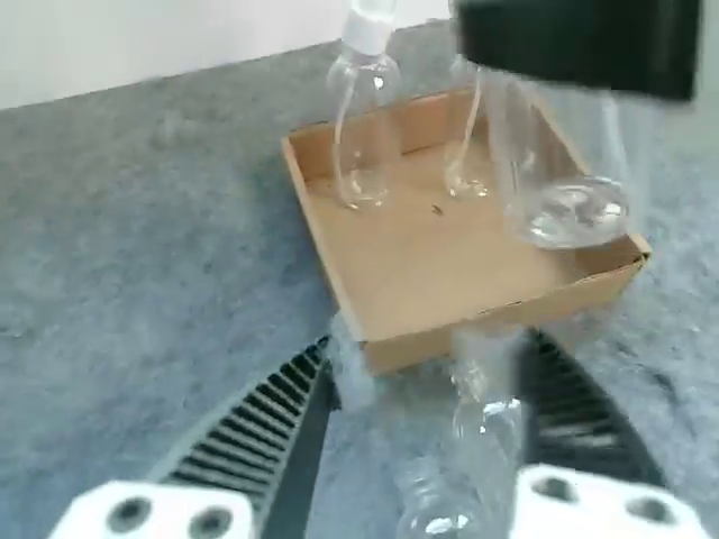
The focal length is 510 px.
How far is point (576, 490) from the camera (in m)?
0.076
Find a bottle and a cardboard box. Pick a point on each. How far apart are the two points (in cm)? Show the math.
Bottle: at (438, 510), depth ≈ 22.7 cm
Cardboard box: at (425, 264), depth ≈ 30.1 cm
Difference in the image plane ≈ 11.0 cm
Depth difference = 30.1 − 22.7 = 7.4 cm
Straight-line distance = √(difference in the image plane² + depth difference²) = √(11.0² + 7.4²) = 13.3 cm
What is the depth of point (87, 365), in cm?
27.3
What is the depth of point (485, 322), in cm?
24.9
